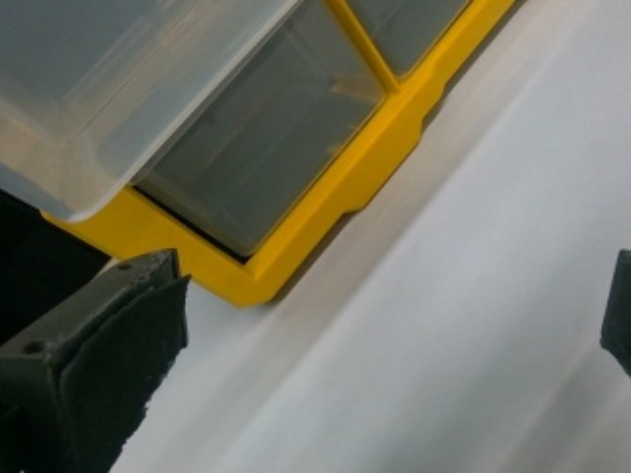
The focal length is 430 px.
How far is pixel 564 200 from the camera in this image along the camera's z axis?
157 mm

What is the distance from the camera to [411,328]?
171mm

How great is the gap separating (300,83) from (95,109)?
0.276 ft

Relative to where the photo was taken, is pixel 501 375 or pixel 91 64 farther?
pixel 91 64

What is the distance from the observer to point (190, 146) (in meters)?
0.182

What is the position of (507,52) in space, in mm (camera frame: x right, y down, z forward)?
(105, -101, 225)

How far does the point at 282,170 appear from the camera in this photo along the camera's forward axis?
0.209m

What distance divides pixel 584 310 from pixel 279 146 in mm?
144

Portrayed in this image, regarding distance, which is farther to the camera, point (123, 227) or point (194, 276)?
point (194, 276)

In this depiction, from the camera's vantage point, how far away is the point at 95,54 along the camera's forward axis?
0.165 m

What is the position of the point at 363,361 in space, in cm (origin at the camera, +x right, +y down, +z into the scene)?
(2.0, 5.2, 17.7)

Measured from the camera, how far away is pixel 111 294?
75mm

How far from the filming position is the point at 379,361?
172 mm

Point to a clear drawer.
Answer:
(66, 89)

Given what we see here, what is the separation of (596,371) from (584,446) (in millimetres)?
22

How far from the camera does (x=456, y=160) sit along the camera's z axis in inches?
8.08

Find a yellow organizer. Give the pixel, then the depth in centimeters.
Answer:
(332,211), 21.7 centimeters

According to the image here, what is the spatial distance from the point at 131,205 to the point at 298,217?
7.6cm

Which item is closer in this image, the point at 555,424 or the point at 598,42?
the point at 555,424
